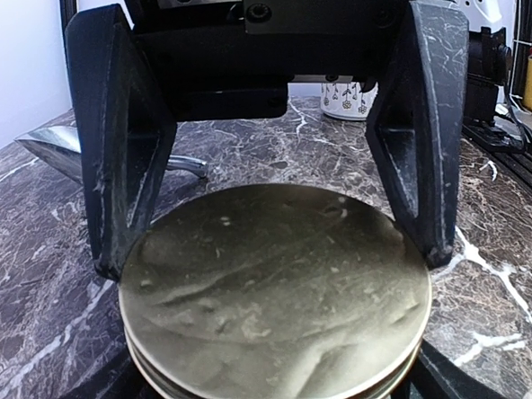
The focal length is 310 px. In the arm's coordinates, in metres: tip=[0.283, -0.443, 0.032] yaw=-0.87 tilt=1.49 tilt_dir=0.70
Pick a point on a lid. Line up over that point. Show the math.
Lid: at (286, 291)
Spot straight below the gripper: (276, 348)
Offset right in the image ≈ 0.003 m
Offset up in the image ≈ -0.008 m (measured parallel to the ground, though from here the point appears above the landing spot)
Image right, in the arm's axes = (cos(yaw), sin(yaw)) = (cos(-0.87), sin(-0.87)) = (0.645, -0.764)
Image up, in the arm's axes = (-sin(yaw), cos(yaw)) = (0.764, 0.645)
Move = offset right * image right + offset up * image up = 0.003 * (0.645, -0.764) + (-0.008) * (0.764, 0.645) = (-0.004, -0.007) m
Goal = tip + move = (0.283, -0.443) + (-0.004, -0.007) = (0.279, -0.450) m
Length of the move = sqrt((-0.004)^2 + (-0.007)^2) = 0.008 m
Lined up before the move (within 0.02 m)? 0.008 < 0.02, so yes
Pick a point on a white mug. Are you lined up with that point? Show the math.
White mug: at (343, 101)
Spot straight below the gripper: (276, 348)
Offset right in the image ≈ 0.095 m
Offset up in the image ≈ 0.335 m
Image right, in the arm's axes = (cos(yaw), sin(yaw)) = (cos(-0.87), sin(-0.87)) = (0.645, -0.764)
Image up, in the arm's axes = (-sin(yaw), cos(yaw)) = (0.764, 0.645)
Move = offset right * image right + offset up * image up = 0.095 * (0.645, -0.764) + 0.335 * (0.764, 0.645) = (0.317, 0.143) m
Goal = tip + move = (0.283, -0.443) + (0.317, 0.143) = (0.600, -0.300) m
Length of the move = sqrt(0.317^2 + 0.143^2) = 0.348 m
Lined up (within 0.02 m)? 0.348 >= 0.02, so no
